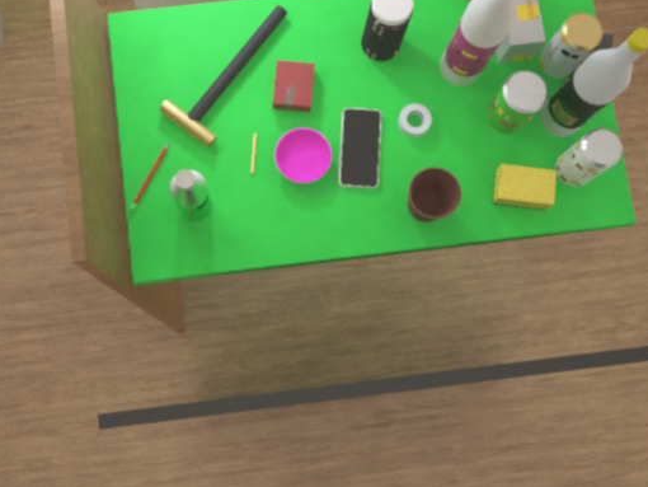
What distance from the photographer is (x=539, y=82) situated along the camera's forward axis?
1.286m

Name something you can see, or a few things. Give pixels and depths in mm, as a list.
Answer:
- phone (360, 148): 1348 mm
- bowl (303, 155): 1342 mm
- bottle (191, 195): 1179 mm

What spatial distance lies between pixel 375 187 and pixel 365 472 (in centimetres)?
109.9

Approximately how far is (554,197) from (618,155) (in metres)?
0.122

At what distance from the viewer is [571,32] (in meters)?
1.294

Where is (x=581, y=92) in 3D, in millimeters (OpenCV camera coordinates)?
(407, -239, 1232)

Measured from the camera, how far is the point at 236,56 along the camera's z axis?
1349 mm

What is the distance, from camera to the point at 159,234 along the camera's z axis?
129.9 centimetres

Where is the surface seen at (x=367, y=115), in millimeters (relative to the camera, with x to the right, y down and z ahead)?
(77, -228, 1361)

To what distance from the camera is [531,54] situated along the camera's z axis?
1.389m

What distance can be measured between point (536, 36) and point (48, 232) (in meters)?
1.506

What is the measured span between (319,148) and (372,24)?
0.224 metres

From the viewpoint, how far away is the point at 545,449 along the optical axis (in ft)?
7.173

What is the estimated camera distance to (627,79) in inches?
46.82

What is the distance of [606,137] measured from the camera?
1261 millimetres
